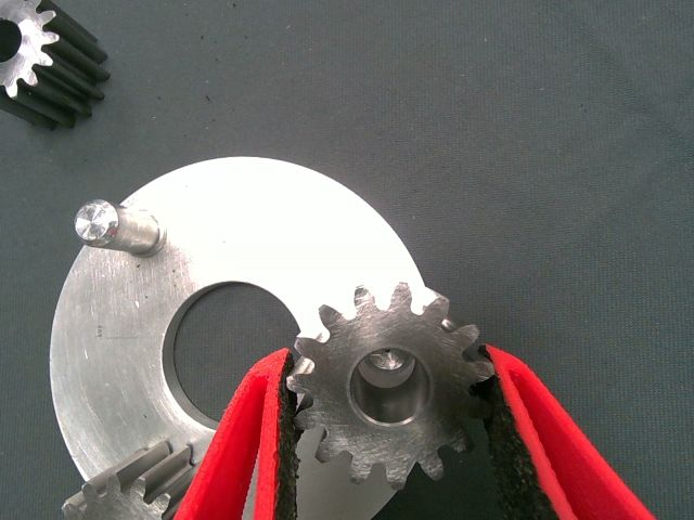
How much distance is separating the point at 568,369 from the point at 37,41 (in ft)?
0.694

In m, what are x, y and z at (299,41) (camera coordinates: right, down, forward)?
(-0.018, -0.084, 0.154)

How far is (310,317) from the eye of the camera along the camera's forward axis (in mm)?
137

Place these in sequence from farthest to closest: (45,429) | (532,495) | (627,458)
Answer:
(45,429) > (627,458) > (532,495)

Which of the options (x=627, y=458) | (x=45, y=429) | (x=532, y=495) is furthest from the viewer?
(x=45, y=429)

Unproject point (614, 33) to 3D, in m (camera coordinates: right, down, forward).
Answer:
(0.089, -0.080, 0.139)

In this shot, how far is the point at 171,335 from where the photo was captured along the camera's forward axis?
14.7cm

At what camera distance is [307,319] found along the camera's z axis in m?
0.137

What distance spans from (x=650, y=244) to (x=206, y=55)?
0.557 feet

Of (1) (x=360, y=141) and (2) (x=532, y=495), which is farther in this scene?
(1) (x=360, y=141)

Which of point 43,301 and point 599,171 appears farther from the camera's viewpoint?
point 43,301

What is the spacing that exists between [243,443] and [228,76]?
0.135 m

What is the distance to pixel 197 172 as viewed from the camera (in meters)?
0.146

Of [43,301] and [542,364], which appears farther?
[43,301]

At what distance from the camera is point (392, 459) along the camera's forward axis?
80mm

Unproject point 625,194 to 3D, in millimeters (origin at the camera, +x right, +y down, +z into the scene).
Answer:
(90, -24, 135)

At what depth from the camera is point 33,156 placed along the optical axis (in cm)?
16.5

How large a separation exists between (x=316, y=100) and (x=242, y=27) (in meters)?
0.042

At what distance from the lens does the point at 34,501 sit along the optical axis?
151 mm

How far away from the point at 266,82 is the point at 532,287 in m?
0.119

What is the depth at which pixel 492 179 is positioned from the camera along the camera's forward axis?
14.0cm

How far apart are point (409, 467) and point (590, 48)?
146 millimetres

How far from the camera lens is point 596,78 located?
13.9cm
